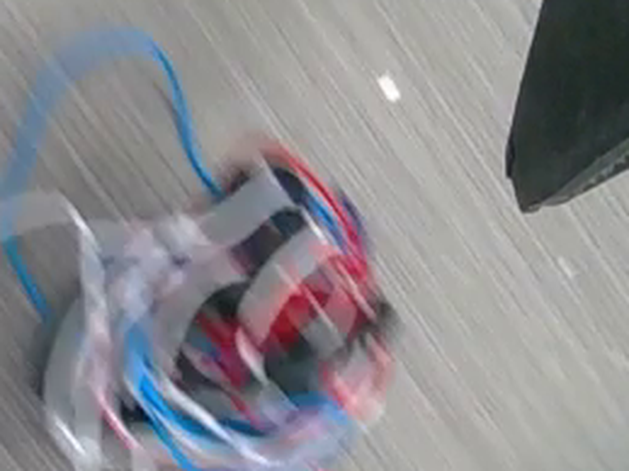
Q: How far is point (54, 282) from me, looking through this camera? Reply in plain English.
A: About 28.7 cm.
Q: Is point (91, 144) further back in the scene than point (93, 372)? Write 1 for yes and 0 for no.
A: 1
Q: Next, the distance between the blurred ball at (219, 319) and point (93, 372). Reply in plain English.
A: About 3.4 cm.
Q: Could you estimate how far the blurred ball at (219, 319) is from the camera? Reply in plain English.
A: 24.0 cm or so.
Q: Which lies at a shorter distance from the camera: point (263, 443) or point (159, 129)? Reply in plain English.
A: Point (263, 443) sits closer.
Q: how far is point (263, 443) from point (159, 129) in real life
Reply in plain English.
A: Roughly 9.8 cm.
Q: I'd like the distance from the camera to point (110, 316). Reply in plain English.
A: That's 24.0 cm.
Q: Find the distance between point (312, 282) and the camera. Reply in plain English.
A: Somewhere near 25.0 cm.
